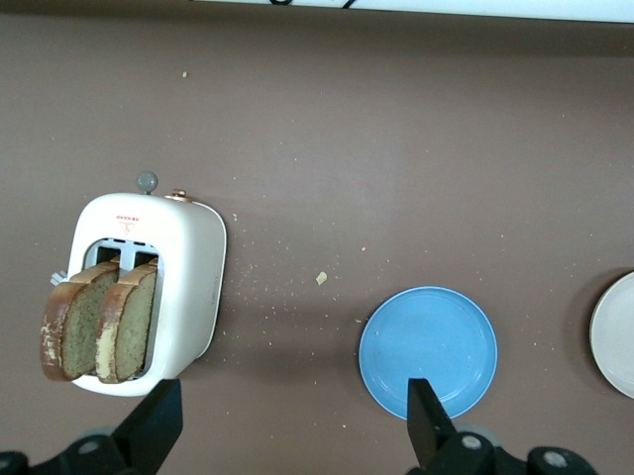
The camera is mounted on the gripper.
**Question:** how should the end effector move to reach the toaster, relative to itself
No need to be exact.
**Answer:** left: 7 inches / up: 2 inches / forward: 10 inches

**Question:** Give the distance from the end effector fingertips to the blue plate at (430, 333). No need to be exact.
**Answer:** 17 inches

**Question:** Distance of the bread slice at (73, 306) from the lens? No need to be exact.
**Answer:** 14 inches

**Question:** Give the horizontal offset in the image from the fingertips to the bread slice at (73, 306). No need to be exact.
**Answer:** left: 8 inches

